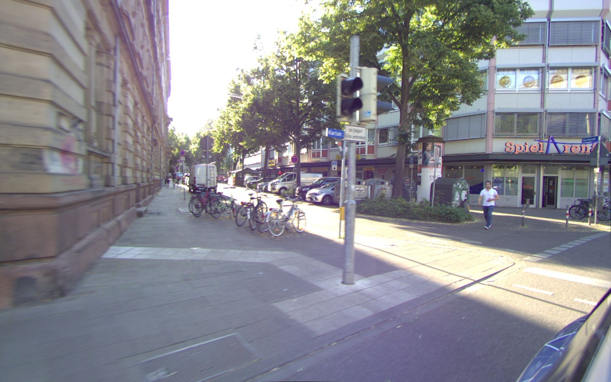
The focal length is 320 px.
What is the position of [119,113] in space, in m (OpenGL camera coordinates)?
(-4.62, 1.80, -8.00)

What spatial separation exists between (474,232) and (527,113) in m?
16.8

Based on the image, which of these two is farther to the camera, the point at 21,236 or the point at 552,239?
the point at 552,239

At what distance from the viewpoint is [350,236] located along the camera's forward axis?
8.38m

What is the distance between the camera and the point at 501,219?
13772mm

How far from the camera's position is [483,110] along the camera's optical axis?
22.3 m

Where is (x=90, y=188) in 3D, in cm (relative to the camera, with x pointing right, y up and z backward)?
(-349, -2, -524)

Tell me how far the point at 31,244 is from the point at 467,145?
83.2 ft

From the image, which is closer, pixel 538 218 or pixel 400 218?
pixel 400 218

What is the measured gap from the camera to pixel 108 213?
23.0ft

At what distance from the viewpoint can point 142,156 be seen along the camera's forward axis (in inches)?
579

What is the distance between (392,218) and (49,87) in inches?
455

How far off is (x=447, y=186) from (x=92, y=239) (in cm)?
1480

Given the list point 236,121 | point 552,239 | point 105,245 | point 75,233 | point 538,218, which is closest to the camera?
point 75,233

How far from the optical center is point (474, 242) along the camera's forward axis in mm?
8145

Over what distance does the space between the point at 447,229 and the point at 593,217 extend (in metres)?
10.1

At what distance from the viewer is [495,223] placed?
486 inches

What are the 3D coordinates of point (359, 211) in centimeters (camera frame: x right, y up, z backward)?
(275, -110, -1507)

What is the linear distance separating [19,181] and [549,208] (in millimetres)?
25050

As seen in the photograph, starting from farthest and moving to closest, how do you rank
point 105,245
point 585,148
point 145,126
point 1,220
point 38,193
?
point 585,148 > point 145,126 > point 105,245 > point 38,193 > point 1,220

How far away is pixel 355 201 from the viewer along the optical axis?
16670 millimetres

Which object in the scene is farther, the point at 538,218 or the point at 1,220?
the point at 538,218

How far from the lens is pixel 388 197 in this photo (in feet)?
57.2
